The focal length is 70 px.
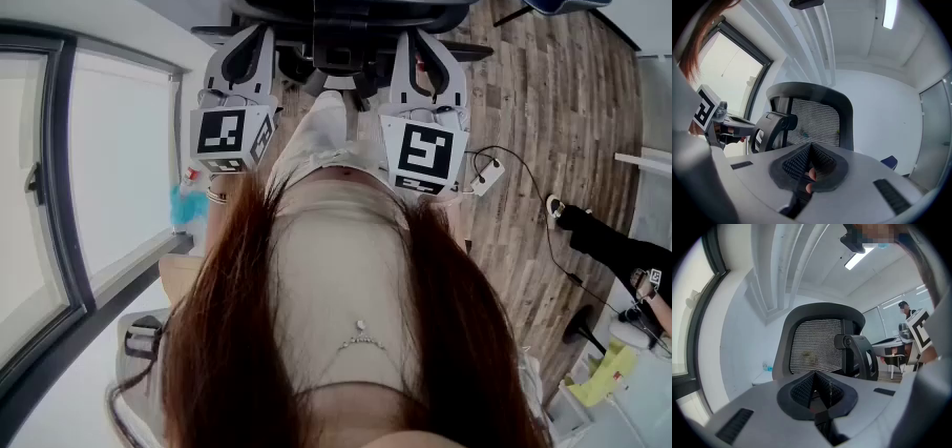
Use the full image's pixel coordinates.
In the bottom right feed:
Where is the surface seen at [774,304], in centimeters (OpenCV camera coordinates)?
(-68.6, -56.9, 103.3)

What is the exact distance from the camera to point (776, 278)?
59.3 centimetres

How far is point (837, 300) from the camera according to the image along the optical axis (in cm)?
177.4

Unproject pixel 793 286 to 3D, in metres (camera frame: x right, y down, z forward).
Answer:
(-0.247, -0.656, 0.739)

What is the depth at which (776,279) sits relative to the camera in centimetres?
59.9

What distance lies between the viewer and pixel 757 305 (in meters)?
0.648

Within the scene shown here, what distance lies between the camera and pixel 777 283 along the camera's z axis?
2.201 ft

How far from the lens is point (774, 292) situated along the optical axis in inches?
31.04

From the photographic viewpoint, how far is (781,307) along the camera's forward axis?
1128 mm

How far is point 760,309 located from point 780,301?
393 millimetres

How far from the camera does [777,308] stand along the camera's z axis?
1.115 m

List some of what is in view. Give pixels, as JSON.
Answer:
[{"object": "black support bracket", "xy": [851, 355]}]
